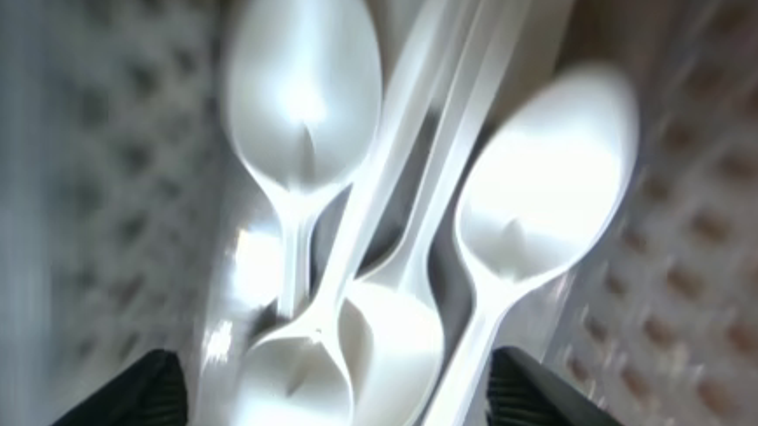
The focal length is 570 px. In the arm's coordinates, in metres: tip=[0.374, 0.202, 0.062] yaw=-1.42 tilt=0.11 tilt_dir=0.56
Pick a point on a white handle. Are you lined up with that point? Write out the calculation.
White handle: pixel (446, 414)
Spot straight below the gripper: (337, 252)
Error right in the image ~ 0.035 m
Error up in the image ~ -0.064 m
Image right, in the arm's axes = (cos(yaw), sin(yaw)) = (cos(-1.42), sin(-1.42)) = (0.150, -0.989)
Image up, in the arm's axes = (-sin(yaw), cos(yaw)) = (0.989, 0.150)
Move = error right * image right + error up * image up = 0.035 * (0.150, -0.989) + (-0.064) * (0.989, 0.150) = (-0.058, -0.044) m
Target = tip + move = (0.374, 0.202) + (-0.058, -0.044) = (0.316, 0.158) m
Length of the move = sqrt((-0.058)**2 + (-0.044)**2) = 0.073 m
Lined up (within 0.02 m)? 0.073 >= 0.02, so no
